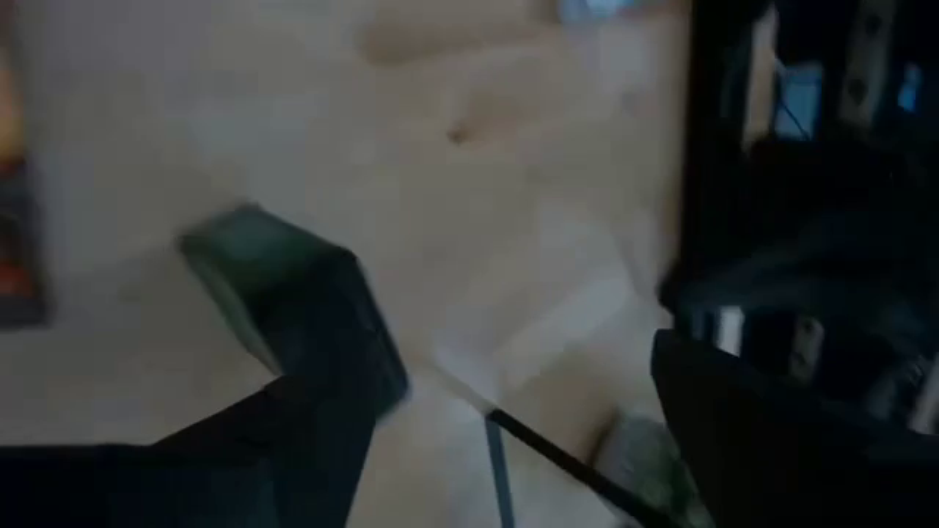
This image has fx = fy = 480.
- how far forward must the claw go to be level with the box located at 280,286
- 1.5 cm.
